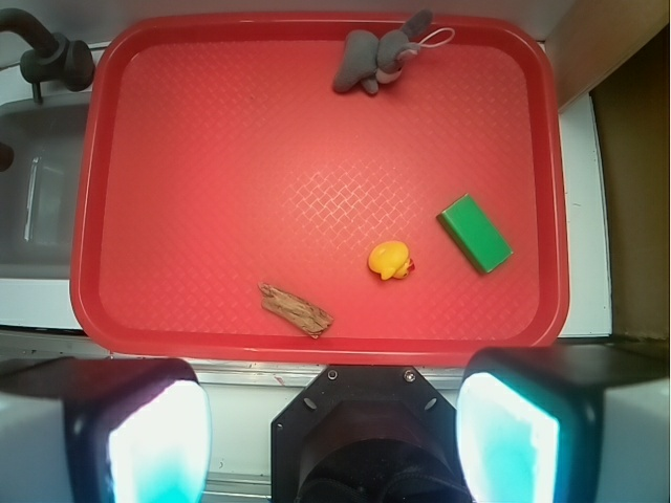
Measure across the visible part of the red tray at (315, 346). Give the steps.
Real size ≈ 41.6 cm
Edge pixels: (80, 182), (563, 194)
Apparent size = sqrt((563 - 80)^2 + (194 - 182)^2) = 483 px
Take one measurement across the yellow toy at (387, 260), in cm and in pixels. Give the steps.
Real size ≈ 3.4 cm
Edge pixels: (368, 262), (409, 258)
Apparent size = sqrt((409 - 368)^2 + (262 - 258)^2) = 41 px
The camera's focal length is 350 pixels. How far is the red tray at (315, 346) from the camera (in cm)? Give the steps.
Distance from the camera = focal length * real size / apparent size = 350 * 41.6 / 483 = 30.1 cm
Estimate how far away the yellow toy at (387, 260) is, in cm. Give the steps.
Distance from the camera = focal length * real size / apparent size = 350 * 3.4 / 41 = 29.0 cm
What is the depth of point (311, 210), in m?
0.301
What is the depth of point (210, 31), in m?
0.304
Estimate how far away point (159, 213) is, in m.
0.302
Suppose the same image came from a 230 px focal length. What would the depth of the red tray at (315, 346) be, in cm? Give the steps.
Distance from the camera = focal length * real size / apparent size = 230 * 41.6 / 483 = 19.8 cm
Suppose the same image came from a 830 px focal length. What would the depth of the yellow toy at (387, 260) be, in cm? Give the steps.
Distance from the camera = focal length * real size / apparent size = 830 * 3.4 / 41 = 68.8 cm
